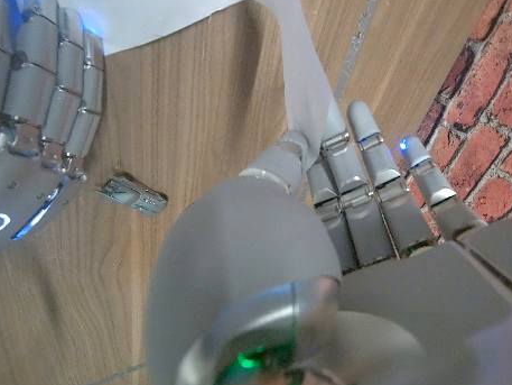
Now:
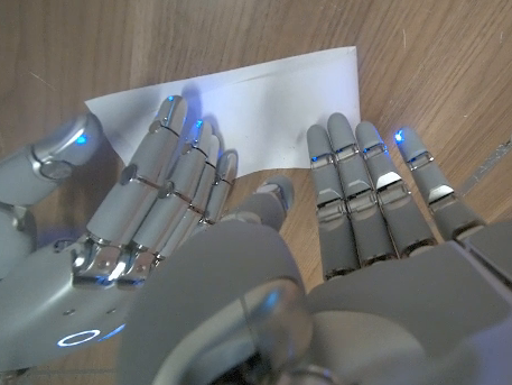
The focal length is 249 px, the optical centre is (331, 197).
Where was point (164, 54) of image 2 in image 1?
out of view
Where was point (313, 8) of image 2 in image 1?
out of view
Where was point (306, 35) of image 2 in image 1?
out of view
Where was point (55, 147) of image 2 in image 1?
out of view
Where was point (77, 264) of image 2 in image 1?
out of view
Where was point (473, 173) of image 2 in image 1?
[342, 69]
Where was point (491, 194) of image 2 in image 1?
[364, 87]
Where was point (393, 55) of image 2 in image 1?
out of view
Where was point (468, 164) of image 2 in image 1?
[335, 60]
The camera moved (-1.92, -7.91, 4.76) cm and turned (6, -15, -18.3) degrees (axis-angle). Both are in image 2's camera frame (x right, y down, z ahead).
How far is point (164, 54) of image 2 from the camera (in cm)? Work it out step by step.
In image 1: out of view, so can't triangulate
Depth ~ 18.1 cm
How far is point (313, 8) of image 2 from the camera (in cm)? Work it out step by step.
In image 1: out of view, so can't triangulate
Depth ~ 17.9 cm
